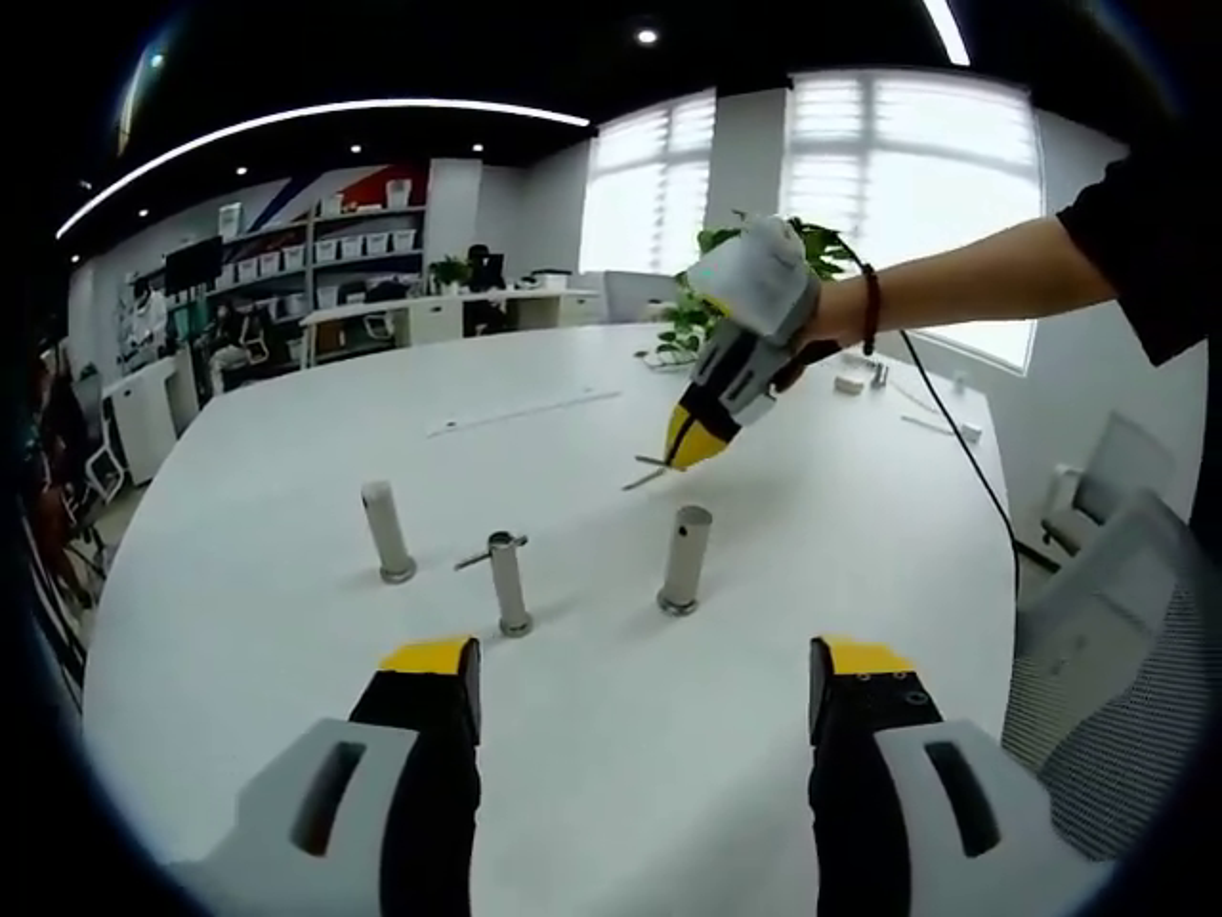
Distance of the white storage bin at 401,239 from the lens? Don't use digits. Three hundred eighty-seven centimetres.
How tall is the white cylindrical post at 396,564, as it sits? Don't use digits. Seven centimetres.
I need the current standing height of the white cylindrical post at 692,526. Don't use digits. Seven centimetres.
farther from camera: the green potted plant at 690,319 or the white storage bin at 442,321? The white storage bin.
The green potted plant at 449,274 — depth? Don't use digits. Two hundred eighty-five centimetres.
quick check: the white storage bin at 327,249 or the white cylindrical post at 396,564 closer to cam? The white cylindrical post.
